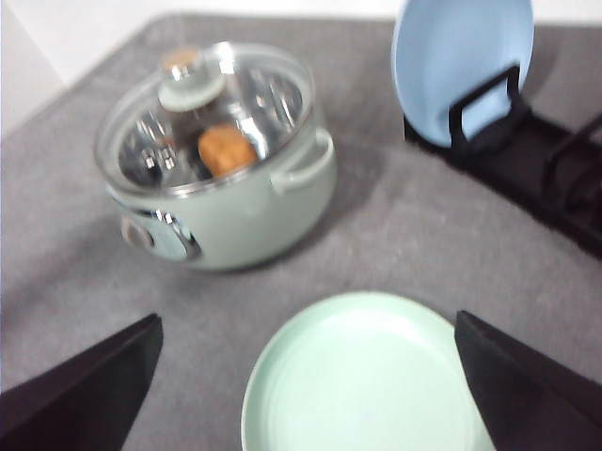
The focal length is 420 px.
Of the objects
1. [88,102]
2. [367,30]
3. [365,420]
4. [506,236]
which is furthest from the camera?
[88,102]

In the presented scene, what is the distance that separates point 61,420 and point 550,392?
9.2 centimetres

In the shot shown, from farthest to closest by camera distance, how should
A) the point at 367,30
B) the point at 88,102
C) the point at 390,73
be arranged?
the point at 88,102 > the point at 367,30 > the point at 390,73

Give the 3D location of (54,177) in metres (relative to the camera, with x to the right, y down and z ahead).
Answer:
(-0.407, -0.075, 0.683)

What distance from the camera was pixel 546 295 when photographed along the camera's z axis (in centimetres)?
38.8

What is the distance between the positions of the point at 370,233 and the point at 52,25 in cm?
125.9

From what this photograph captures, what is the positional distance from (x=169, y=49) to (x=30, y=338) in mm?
641

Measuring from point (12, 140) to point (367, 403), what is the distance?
80.2cm

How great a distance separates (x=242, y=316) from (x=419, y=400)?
193mm

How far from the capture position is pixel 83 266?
54.0 centimetres

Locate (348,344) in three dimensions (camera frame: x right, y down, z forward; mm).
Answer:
(36, 109, 387)

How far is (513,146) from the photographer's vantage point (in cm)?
49.8

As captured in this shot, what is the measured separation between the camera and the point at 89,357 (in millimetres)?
96

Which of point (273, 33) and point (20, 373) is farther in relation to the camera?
point (273, 33)

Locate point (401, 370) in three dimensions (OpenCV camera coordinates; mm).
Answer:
(78, 125, 363)

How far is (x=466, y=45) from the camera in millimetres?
493

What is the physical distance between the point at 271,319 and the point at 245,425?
0.108 m

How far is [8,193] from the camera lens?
0.684 meters

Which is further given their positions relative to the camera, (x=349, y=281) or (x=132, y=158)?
(x=132, y=158)

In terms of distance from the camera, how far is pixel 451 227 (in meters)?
0.457

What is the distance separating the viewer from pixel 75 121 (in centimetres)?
78.3

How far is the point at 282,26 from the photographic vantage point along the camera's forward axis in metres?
0.846

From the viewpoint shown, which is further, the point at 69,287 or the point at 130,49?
the point at 130,49
